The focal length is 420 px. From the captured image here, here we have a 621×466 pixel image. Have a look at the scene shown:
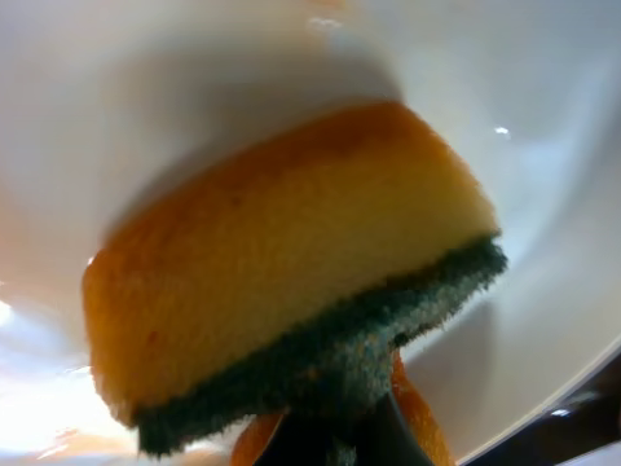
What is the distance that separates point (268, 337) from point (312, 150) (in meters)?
0.030

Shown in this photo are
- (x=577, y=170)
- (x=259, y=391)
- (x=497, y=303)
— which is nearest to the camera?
(x=259, y=391)

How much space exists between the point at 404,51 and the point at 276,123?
0.024 meters

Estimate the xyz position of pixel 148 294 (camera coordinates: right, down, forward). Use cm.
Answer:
(-2.5, 1.0, 6.8)

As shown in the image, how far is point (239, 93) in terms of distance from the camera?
65 millimetres

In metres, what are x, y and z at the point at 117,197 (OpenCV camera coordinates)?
(-0.031, -0.006, 0.070)

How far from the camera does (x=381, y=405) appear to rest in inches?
2.80

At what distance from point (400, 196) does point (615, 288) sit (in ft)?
0.313

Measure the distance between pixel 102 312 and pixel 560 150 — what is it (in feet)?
0.300

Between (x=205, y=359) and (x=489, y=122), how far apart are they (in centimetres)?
6.4

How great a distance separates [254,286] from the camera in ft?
0.209

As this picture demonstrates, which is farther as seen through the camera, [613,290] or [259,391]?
[613,290]

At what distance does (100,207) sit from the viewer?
70 millimetres

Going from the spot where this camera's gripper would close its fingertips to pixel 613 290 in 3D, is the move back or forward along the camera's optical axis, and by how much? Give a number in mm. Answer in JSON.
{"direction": "forward", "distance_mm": 23}

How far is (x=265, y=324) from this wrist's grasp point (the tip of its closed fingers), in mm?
41

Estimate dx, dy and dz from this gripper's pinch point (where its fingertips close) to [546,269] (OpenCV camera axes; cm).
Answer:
(5.5, -2.4, 1.0)

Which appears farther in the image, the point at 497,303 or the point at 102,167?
the point at 497,303

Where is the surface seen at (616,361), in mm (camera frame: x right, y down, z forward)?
(115, 49, 147)

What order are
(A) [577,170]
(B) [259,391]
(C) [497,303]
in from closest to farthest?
(B) [259,391]
(A) [577,170]
(C) [497,303]

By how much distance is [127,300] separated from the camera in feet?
0.228

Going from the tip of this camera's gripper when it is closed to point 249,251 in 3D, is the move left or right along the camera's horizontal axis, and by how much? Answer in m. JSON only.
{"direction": "left", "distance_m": 0.017}

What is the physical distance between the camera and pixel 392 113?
7.1cm

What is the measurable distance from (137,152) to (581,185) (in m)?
0.091

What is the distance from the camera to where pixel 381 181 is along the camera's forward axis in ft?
0.218

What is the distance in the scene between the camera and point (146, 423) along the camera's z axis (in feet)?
0.206

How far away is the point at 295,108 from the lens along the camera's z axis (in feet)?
0.222

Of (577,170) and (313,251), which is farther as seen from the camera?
(577,170)
